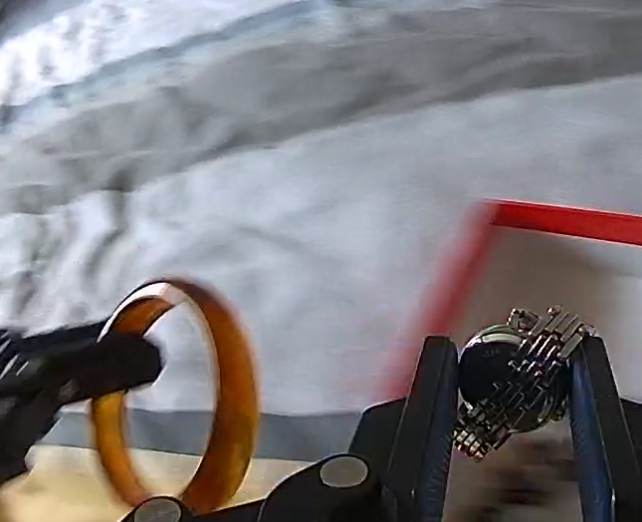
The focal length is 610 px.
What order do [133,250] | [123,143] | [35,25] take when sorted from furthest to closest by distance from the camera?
1. [35,25]
2. [123,143]
3. [133,250]

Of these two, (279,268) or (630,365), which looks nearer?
(630,365)

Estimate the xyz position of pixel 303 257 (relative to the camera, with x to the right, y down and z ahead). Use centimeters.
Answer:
(-0.9, -0.2, 32.2)

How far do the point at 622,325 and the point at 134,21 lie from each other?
75.0 cm

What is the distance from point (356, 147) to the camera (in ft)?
1.181

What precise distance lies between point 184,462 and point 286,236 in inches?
5.23

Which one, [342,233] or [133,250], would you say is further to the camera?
[133,250]

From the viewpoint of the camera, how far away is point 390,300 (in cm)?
28.0

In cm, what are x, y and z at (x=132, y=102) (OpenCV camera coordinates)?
(-19.0, -14.5, 56.8)

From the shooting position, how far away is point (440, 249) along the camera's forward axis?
0.933ft

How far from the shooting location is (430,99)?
0.360 m

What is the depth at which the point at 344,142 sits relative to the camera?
36.8 centimetres

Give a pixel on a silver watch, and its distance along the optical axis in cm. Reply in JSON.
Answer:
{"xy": [515, 387], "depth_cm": 11.4}

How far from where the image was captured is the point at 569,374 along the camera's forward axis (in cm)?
10.8

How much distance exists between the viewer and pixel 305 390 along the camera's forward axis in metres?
0.273

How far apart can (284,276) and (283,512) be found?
24.4 cm

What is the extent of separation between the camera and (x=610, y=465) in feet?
0.252

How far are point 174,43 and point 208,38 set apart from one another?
62mm
